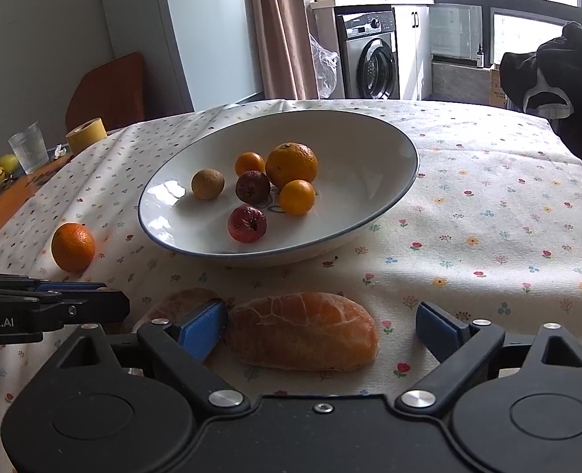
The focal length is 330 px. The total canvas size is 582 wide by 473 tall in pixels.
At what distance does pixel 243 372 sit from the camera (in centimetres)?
14.3

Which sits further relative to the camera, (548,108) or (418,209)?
(548,108)

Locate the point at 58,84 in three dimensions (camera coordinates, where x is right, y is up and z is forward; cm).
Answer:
(-98.6, 60.5, 99.1)

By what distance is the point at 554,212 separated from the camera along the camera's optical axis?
18.6cm

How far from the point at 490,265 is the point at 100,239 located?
12.23 inches

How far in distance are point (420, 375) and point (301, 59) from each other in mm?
1309

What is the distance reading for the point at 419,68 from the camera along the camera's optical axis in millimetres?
2100

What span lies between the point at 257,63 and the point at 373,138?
105.8cm

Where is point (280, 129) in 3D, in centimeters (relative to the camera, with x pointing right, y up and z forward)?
(-1.1, 10.3, 30.6)

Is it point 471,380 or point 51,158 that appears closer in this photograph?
point 471,380

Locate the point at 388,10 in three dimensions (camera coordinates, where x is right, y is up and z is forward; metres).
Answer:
(0.551, 1.360, 1.561)

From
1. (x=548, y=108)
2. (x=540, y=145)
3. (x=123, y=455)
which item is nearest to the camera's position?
(x=123, y=455)

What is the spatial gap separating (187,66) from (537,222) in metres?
1.04

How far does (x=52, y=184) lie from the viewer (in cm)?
41.0

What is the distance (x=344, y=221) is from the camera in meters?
0.21

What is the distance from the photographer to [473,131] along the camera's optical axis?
12.25 inches

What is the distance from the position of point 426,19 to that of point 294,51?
162.3 centimetres

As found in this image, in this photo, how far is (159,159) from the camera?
1.272ft

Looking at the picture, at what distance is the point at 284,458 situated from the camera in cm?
4.4

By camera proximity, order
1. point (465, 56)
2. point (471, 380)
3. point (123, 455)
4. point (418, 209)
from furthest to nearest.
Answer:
point (465, 56) > point (418, 209) > point (471, 380) > point (123, 455)

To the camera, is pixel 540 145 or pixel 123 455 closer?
pixel 123 455

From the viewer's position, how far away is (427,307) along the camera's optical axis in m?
0.13

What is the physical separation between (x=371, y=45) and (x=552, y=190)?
1701 mm
